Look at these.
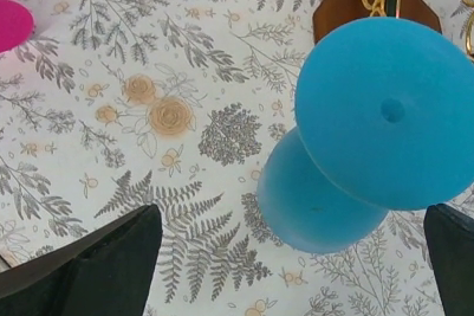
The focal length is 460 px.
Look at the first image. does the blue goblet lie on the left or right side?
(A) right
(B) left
A
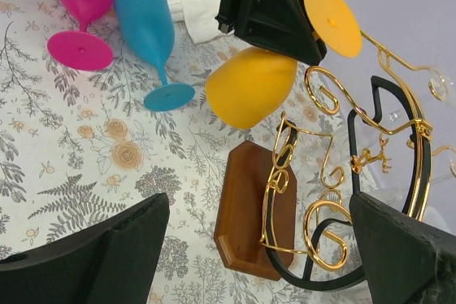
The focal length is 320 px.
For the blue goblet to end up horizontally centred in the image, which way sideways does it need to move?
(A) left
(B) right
B
